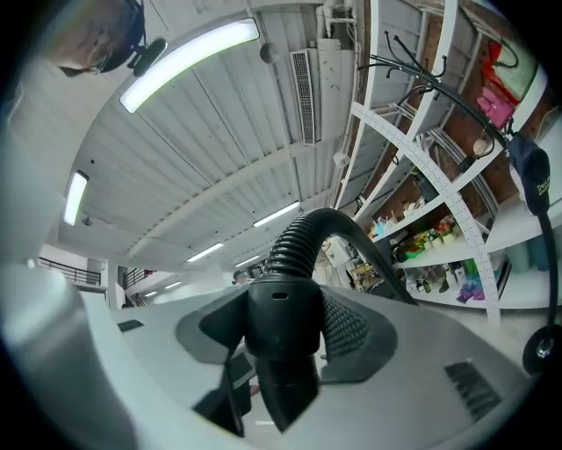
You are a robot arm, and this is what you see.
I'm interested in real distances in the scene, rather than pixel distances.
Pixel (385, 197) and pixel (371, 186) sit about 0.4 meters from each other.
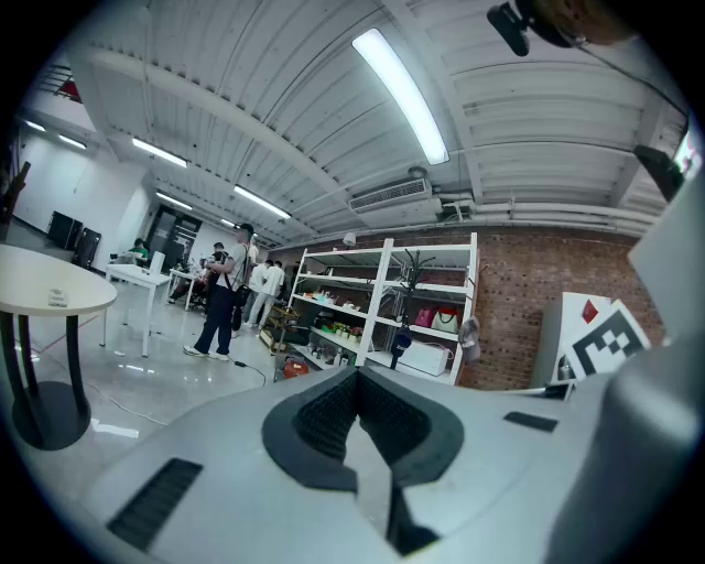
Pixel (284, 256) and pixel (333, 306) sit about 4.3 meters from each other.
